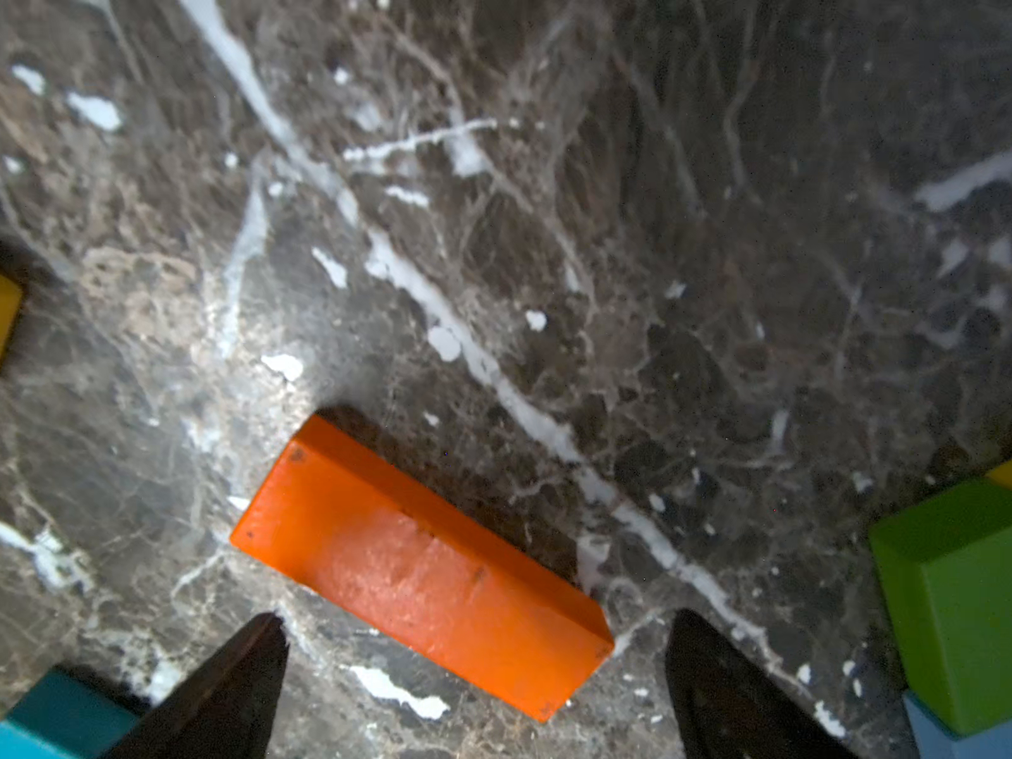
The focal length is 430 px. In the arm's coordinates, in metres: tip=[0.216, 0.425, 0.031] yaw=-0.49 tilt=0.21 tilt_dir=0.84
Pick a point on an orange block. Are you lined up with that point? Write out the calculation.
Orange block: at (425, 571)
Where the gripper would land: (469, 615)
Offset right in the picture ≈ -0.010 m
Offset up in the picture ≈ 0.010 m
Picture right, in the arm's axes = (cos(yaw), sin(yaw)) = (cos(-0.49), sin(-0.49)) = (0.882, -0.471)
Picture up, in the arm's axes = (-sin(yaw), cos(yaw)) = (0.471, 0.882)
Move = offset right · picture right + offset up · picture up = -0.010 · (0.882, -0.471) + 0.010 · (0.471, 0.882) = (-0.004, 0.014) m
New position = tip + move = (0.216, 0.425) + (-0.004, 0.014) = (0.212, 0.439) m
Distance to move = √((-0.004)² + 0.014²) = 0.015 m
Lined up (within 0.02 m)? 0.015 < 0.02, so yes
